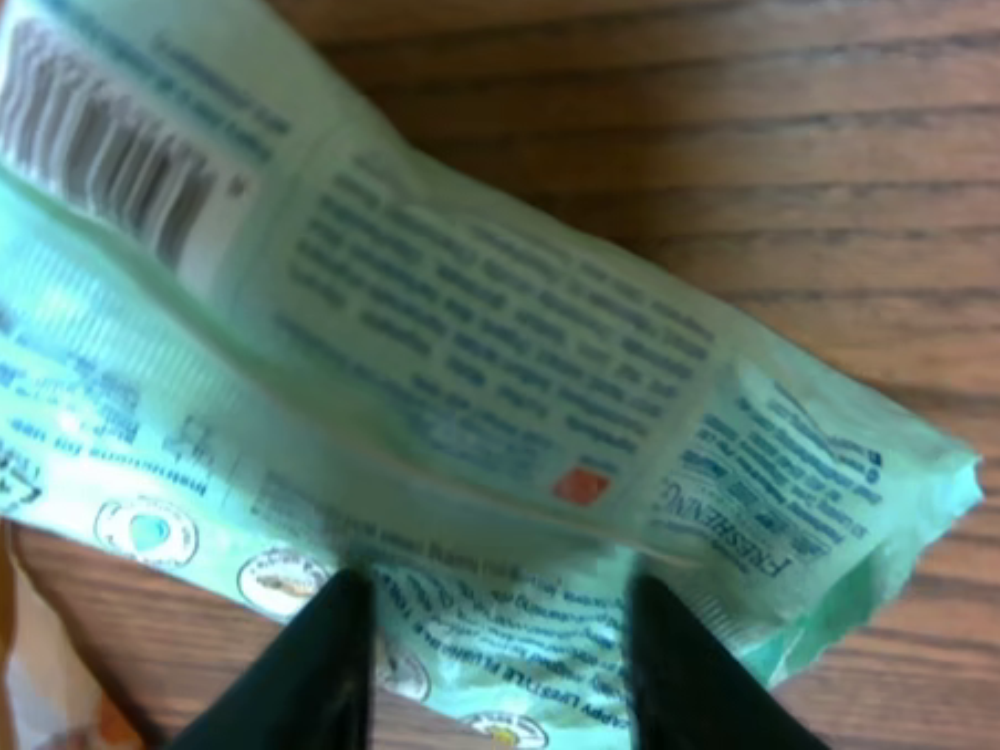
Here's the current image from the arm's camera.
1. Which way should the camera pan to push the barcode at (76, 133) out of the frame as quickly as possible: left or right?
right
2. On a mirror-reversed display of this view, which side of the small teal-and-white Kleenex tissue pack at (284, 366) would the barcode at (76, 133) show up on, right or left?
right
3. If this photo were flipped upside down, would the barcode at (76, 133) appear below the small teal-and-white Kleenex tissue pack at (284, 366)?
yes
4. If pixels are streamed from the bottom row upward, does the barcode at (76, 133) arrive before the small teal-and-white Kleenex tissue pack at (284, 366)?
no
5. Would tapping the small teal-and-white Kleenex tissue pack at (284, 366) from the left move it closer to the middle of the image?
yes
